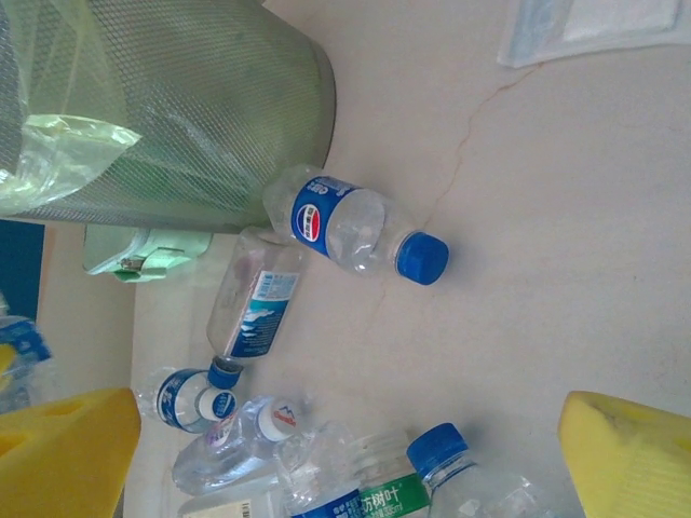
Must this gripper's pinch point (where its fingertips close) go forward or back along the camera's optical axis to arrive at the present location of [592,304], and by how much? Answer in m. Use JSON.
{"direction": "forward", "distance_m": 0.122}

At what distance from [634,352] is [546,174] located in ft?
0.338

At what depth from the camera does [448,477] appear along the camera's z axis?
221mm

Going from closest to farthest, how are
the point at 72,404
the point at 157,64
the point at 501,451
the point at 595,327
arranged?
1. the point at 72,404
2. the point at 595,327
3. the point at 501,451
4. the point at 157,64

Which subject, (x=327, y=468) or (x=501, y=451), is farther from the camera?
(x=327, y=468)

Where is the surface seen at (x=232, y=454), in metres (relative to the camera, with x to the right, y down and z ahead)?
(-0.094, 0.166, 0.357)

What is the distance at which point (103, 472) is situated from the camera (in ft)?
0.272

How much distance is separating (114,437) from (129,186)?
0.803 feet

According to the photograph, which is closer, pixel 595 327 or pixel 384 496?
pixel 595 327

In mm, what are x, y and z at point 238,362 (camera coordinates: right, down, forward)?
(-97, 95, 392)

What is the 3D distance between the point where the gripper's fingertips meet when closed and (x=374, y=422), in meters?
0.236

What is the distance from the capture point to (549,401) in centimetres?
22.6

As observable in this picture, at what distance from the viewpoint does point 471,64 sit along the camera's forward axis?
0.282 m

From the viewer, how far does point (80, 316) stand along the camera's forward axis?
69.9cm

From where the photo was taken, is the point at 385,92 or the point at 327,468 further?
the point at 385,92

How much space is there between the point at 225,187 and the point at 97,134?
0.104 metres

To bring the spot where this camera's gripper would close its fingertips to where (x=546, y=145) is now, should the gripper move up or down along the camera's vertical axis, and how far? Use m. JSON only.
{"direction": "up", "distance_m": 0.099}

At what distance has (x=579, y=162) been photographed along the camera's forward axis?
0.745 feet

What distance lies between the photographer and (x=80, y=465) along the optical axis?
0.076 metres

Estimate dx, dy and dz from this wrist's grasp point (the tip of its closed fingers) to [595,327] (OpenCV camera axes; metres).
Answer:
(0.127, 0.001, 0.120)

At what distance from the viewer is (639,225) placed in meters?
0.204

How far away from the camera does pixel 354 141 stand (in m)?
0.357

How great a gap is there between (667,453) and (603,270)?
17.1 centimetres

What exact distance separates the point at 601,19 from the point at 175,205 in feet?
0.991

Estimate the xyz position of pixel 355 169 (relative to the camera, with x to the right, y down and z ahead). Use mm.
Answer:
(10, -74, 354)

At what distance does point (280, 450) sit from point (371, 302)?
0.125 metres

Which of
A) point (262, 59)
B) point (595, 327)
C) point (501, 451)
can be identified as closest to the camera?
point (595, 327)
